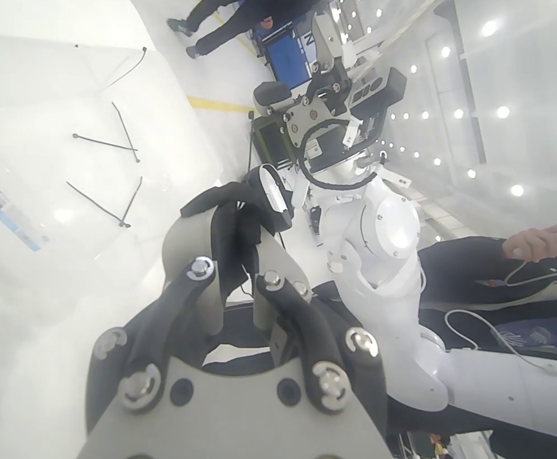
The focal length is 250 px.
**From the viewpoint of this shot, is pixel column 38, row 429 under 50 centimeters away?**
Yep.

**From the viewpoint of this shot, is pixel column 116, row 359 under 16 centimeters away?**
Yep.

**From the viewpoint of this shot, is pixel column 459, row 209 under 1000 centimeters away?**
Yep.

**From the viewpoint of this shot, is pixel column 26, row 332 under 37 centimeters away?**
Yep.

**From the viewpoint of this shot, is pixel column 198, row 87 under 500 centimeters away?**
Yep.

